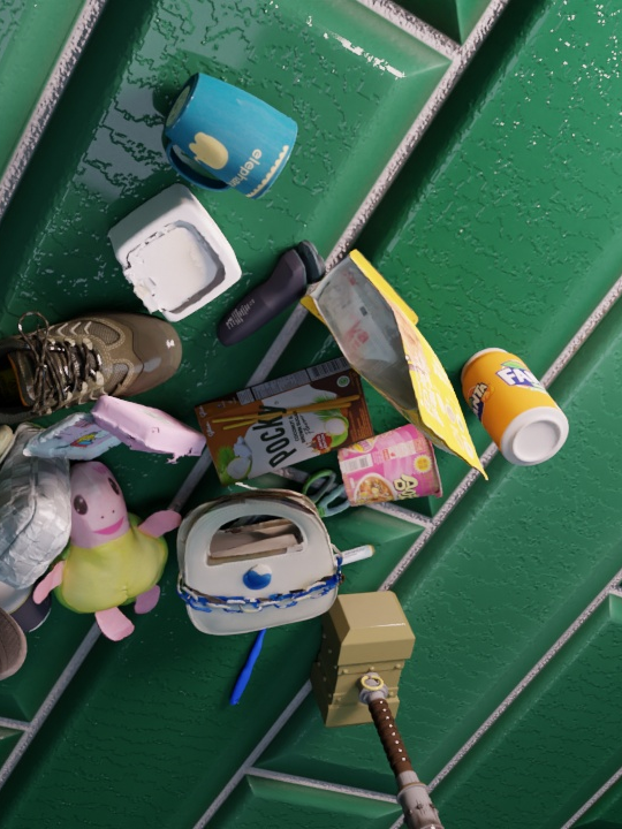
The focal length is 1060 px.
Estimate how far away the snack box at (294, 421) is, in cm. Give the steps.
Edge pixels: (206, 447), (363, 391)
True size: about 19.0 cm
Apparent size = sqrt((363 - 206)^2 + (447 - 391)^2) = 167 px
Depth = focal length * true size / apparent size = 1060 * 19.0 / 167 = 120.6 cm
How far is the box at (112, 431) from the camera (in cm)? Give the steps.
Edge pixels: (27, 443), (204, 445)
True size: about 18.2 cm
Apparent size = sqrt((204 - 27)^2 + (445 - 443)^2) = 177 px
Depth = focal length * true size / apparent size = 1060 * 18.2 / 177 = 109.0 cm
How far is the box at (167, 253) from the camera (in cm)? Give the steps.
Edge pixels: (140, 205), (206, 304)
True size: about 11.7 cm
Apparent size = sqrt((206 - 140)^2 + (304 - 205)^2) = 119 px
Depth = focal length * true size / apparent size = 1060 * 11.7 / 119 = 104.2 cm
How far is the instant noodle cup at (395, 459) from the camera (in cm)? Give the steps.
Edge pixels: (341, 476), (435, 457)
True size: about 11.3 cm
Apparent size = sqrt((435 - 341)^2 + (476 - 457)^2) = 96 px
Depth = focal length * true size / apparent size = 1060 * 11.3 / 96 = 124.8 cm
